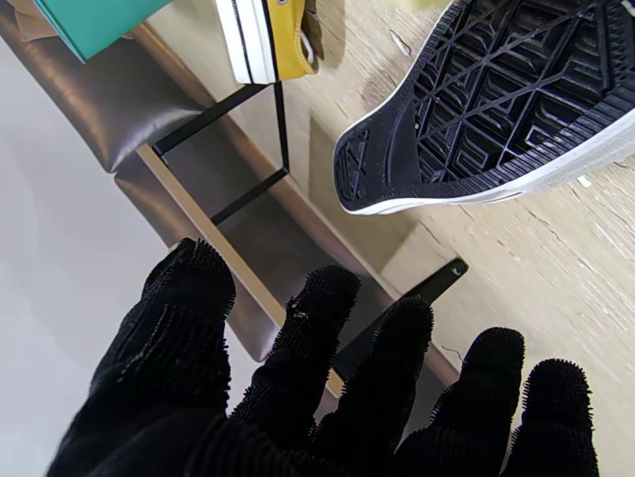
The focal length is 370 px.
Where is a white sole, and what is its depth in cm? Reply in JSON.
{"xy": [242, 15], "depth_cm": 23.5}
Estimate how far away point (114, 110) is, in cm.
56.3
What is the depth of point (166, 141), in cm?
35.3
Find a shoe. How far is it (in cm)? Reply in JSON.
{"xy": [271, 56], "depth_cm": 26.0}
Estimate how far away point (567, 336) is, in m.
0.272
